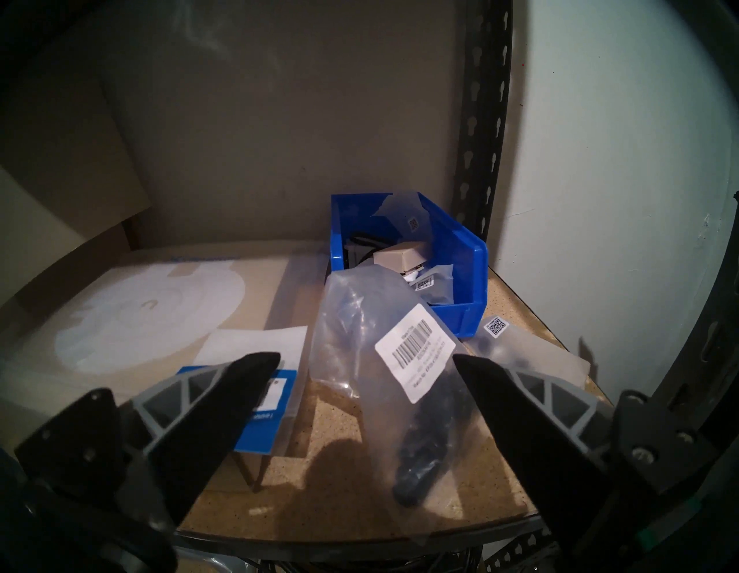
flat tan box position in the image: (139,313)
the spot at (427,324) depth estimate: 14.3 cm
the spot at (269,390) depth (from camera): 10.6 cm
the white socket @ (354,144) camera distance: not in view
